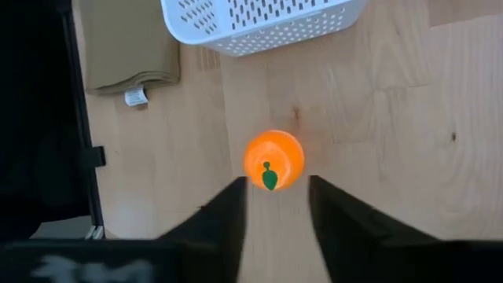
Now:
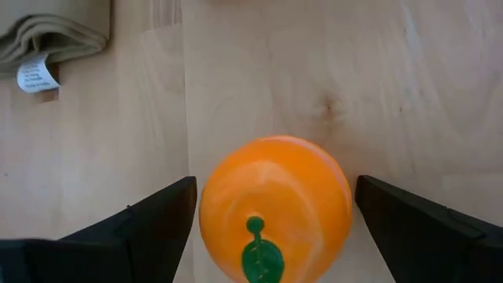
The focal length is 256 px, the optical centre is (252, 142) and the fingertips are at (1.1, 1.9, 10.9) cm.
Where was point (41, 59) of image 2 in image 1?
[140, 88]
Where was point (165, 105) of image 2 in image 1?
[213, 111]
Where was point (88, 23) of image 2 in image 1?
[171, 72]
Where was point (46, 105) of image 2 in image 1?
[140, 112]
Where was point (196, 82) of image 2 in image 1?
[231, 101]
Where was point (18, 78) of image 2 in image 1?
[125, 98]
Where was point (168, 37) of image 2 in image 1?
[213, 75]
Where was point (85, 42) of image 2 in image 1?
[168, 80]
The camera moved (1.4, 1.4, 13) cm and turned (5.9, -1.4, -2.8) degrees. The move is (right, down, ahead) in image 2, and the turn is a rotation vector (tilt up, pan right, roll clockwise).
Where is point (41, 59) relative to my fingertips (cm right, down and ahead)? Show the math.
In image 1: (140, 88)
Lens distortion: small
Corrected for the turn = (140, 88) rotated by (-5.9, 1.4, 2.8) degrees = (151, 110)
Parallax in x = 151 − 41 = 110 px
Pixels from centre = 151 − 252 = -101 px
Depth = (focal length × move right − pixels from centre × move ahead) ÷ parallax = (256 × 1.4 − (-101) × 13) ÷ 110 = (358.4 − (-1313)) ÷ 110 = 1671.4 ÷ 110 = 15.2 cm
Right of the camera ≈ -12.7 cm
Down from the camera ≈ -5.0 cm
Offset = (right, down, depth) − fingertips = (-12.7, -5.0, 15.2) − (1.1, 1.9, 10.9) = (-13.8, -6.9, 4.3) cm
If I closed now, would that point be between the fingertips? no
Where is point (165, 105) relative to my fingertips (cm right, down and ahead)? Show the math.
In image 1: (213, 111)
Lens distortion: small
Corrected for the turn = (213, 111) rotated by (-5.9, 1.4, 2.8) degrees = (221, 136)
Parallax in x = 221 − 165 = 56 px
Pixels from centre = 221 − 252 = -31 px
Depth = (focal length × move right − pixels from centre × move ahead) ÷ parallax = (256 × 1.4 − (-31) × 13) ÷ 56 = (358.4 − (-403)) ÷ 56 = 761.4 ÷ 56 = 13.6 cm
Right of the camera = (x − centre x) × depth ÷ focal length = (165 − 252) × 13.6 ÷ 256 = -4.6 cm
Down from the camera = (y − centre y) × depth ÷ focal length = (105 − 142) × 13.6 ÷ 256 = -2.0 cm
Offset = (right, down, depth) − fingertips = (-4.6, -2.0, 13.6) − (1.1, 1.9, 10.9) = (-5.7, -3.9, 2.7) cm
If I closed now, would that point be between the fingertips? no
